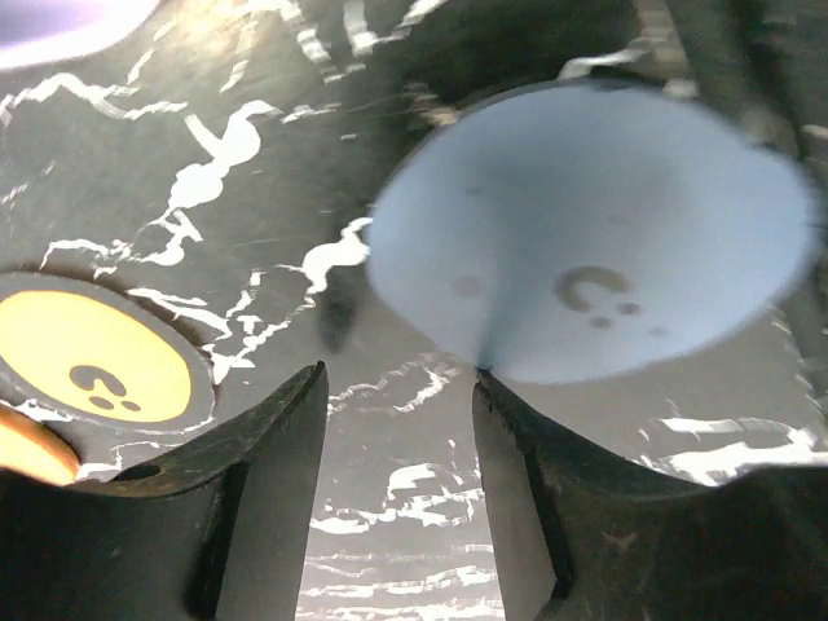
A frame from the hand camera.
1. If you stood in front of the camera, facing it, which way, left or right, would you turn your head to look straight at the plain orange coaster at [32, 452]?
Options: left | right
right
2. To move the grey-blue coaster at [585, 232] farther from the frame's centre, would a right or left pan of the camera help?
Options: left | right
left
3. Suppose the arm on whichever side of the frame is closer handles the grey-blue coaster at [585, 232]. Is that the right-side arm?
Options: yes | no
yes
